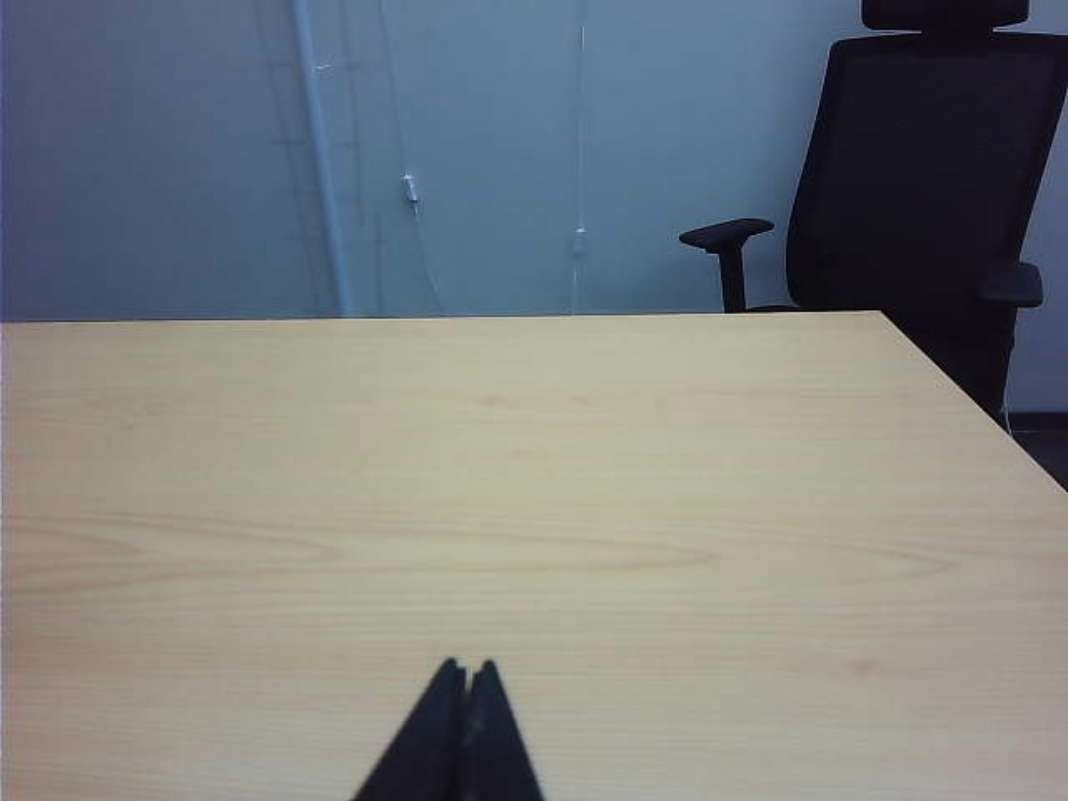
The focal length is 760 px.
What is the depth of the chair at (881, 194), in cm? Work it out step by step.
True size ≈ 43.9 cm
Endpoints: (800, 185), (1031, 211)
Apparent size = sqrt((1031 - 800)^2 + (211 - 185)^2) = 232 px
Distance from the camera = focal length * true size / apparent size = 760 * 43.9 / 232 = 143.8 cm
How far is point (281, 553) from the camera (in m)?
0.407
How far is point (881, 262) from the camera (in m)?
1.514
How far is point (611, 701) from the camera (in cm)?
30.7
